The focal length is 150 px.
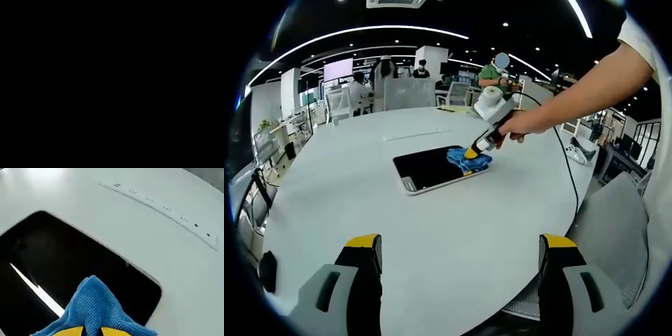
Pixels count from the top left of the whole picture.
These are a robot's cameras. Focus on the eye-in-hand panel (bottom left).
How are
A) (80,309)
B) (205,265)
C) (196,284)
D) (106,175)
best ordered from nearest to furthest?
1. (80,309)
2. (196,284)
3. (205,265)
4. (106,175)

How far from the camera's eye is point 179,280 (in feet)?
0.620

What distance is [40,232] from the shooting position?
0.196 meters

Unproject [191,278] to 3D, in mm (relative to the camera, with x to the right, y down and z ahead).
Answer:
(122, 36, 196)

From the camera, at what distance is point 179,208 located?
12.78 inches

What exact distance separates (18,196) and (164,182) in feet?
1.437

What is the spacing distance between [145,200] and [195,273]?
188 millimetres

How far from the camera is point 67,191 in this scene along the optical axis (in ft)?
0.955

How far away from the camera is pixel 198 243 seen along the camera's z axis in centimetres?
25.3

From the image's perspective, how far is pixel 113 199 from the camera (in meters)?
0.292

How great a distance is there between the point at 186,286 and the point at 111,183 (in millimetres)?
294

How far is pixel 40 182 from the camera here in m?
0.319

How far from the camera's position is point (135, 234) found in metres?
0.231

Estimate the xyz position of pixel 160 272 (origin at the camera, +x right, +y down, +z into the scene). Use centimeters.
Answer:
(6.8, 2.6, 19.2)

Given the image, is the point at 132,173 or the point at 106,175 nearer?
the point at 106,175

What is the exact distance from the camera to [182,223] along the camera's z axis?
0.282m

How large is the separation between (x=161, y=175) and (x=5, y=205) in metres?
0.519

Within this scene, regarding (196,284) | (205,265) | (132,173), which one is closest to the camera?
(196,284)

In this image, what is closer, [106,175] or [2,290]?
[2,290]

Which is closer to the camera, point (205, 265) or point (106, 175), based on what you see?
point (205, 265)

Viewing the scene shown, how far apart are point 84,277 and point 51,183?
27.9 cm

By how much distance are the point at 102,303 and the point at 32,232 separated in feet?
0.495

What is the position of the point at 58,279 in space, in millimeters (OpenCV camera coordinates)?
(-60, 31, 155)
